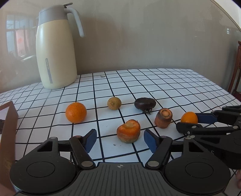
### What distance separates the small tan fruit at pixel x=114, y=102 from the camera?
223 mm.

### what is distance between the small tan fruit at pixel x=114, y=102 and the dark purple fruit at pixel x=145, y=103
61 mm.

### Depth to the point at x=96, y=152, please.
151 mm.

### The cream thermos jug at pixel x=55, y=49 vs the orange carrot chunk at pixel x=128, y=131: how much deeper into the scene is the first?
98 mm.

